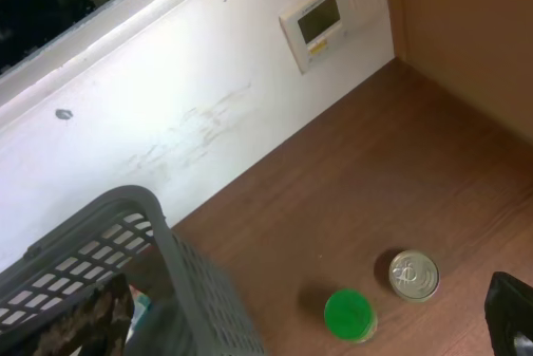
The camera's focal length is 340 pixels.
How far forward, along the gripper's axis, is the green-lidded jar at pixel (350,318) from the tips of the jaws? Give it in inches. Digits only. 10.6
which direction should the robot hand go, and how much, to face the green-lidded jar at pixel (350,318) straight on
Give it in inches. right by 2.1; down by 12.5
